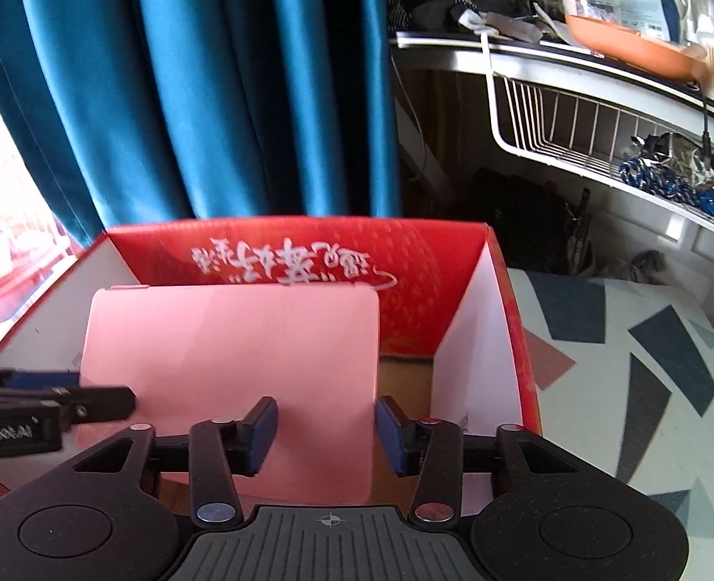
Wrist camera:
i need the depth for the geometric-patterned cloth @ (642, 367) 272 mm
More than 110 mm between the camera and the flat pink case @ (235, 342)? yes
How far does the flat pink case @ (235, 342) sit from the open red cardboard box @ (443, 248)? 139 mm
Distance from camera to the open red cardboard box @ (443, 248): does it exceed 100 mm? yes
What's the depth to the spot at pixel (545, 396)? 264 mm
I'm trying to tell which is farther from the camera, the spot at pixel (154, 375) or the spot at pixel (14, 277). the spot at pixel (14, 277)
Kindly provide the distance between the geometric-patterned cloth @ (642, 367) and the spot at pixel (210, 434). 367 mm
